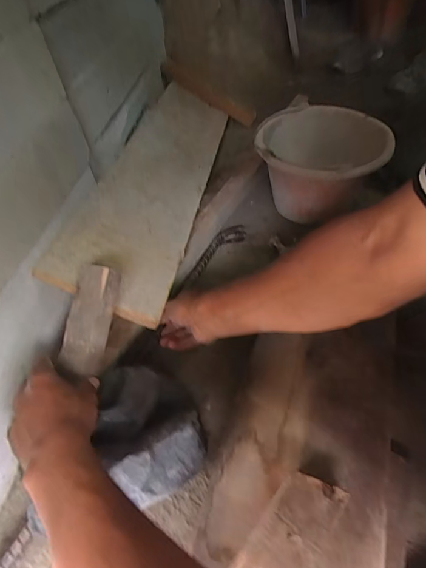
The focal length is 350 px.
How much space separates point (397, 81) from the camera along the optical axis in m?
1.06

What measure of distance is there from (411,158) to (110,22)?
2.298ft

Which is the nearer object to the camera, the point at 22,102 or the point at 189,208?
the point at 22,102

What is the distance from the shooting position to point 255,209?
2.633 ft

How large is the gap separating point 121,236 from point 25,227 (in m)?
0.15

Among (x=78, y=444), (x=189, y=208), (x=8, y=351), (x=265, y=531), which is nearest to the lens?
(x=78, y=444)

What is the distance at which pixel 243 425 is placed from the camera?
42.6 centimetres

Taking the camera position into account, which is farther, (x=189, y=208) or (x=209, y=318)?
(x=189, y=208)

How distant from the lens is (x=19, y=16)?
42.9 centimetres

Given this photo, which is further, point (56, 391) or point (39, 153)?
point (39, 153)

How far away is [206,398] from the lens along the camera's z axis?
55.0 cm

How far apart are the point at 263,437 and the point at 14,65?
0.54 meters

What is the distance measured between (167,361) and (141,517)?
1.104 feet

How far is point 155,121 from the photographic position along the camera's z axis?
813mm

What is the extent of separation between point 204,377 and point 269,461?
7.76 inches

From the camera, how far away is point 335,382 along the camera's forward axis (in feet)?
1.50

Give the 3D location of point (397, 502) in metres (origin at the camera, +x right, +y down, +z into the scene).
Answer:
(0.216, 0.255, 0.411)

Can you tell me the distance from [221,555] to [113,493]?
170 millimetres

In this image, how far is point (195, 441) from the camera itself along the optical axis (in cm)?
46.0

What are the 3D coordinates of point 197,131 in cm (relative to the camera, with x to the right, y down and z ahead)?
(-3.8, -37.7, 86.8)

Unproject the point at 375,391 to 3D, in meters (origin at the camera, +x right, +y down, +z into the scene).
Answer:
(0.212, 0.140, 0.459)

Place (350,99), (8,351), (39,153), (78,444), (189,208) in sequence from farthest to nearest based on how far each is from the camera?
(350,99) → (189,208) → (39,153) → (8,351) → (78,444)

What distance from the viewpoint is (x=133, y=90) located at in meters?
0.85
